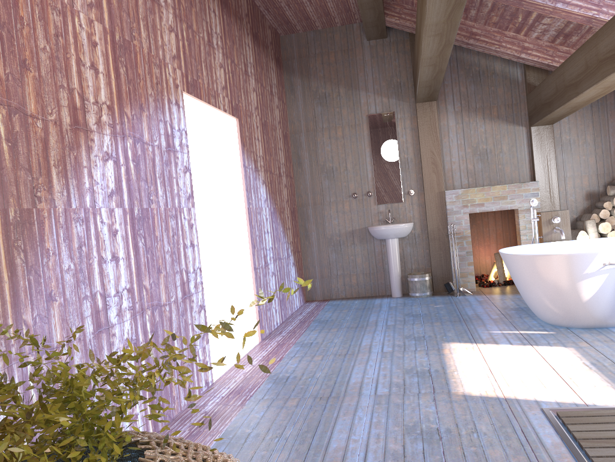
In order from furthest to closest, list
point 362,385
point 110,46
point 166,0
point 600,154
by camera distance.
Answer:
point 600,154 → point 166,0 → point 362,385 → point 110,46

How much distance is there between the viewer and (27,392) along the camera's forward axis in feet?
6.92

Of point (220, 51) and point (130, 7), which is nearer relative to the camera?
point (130, 7)

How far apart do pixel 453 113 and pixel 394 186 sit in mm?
1205

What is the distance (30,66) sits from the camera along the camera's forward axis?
2.31 m

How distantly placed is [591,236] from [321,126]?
11.8 ft

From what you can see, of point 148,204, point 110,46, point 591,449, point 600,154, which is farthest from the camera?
point 600,154

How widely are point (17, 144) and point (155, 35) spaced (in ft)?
5.40

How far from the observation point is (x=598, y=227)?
619cm

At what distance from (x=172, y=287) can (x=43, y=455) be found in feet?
8.86

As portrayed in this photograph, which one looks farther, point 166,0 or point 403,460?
point 166,0

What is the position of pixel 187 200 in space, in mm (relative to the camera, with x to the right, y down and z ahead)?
(-852, -220, 3786)

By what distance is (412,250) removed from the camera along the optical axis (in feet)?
23.1

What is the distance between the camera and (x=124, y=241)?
2.91m

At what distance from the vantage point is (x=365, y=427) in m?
2.82

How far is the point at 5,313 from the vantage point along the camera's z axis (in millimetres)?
2036

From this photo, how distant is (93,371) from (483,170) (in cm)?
645

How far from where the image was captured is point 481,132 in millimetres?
6835

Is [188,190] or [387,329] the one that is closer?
[188,190]

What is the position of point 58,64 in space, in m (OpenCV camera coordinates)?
(-1.17, -0.78, 2.50)

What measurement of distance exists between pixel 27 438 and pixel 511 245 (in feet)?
26.0

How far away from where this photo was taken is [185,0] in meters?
4.09

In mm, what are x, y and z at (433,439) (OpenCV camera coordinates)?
(614, 1015, 2597)
